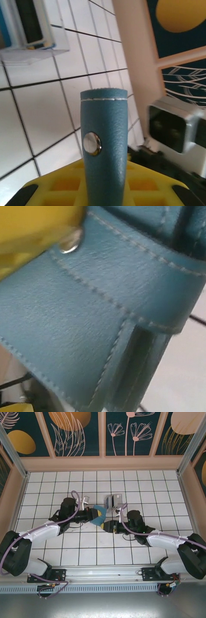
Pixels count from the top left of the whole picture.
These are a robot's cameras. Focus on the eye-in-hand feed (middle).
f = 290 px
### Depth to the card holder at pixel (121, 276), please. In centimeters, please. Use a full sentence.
From the lens, the card holder at pixel (121, 276) is about 7.5 cm away.

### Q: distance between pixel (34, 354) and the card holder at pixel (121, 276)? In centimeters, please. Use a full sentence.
Going straight from pixel (34, 354) to the card holder at pixel (121, 276) covers 4.6 cm.

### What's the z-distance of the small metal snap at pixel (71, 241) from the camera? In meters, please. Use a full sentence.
The z-distance from the camera to the small metal snap at pixel (71, 241) is 0.082 m.

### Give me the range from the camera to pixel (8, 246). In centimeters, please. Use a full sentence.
Measured from the camera, pixel (8, 246) is 7.9 cm away.

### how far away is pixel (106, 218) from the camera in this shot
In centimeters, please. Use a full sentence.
The camera sees pixel (106, 218) at a depth of 7.4 cm.

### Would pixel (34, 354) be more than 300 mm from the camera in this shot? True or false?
false

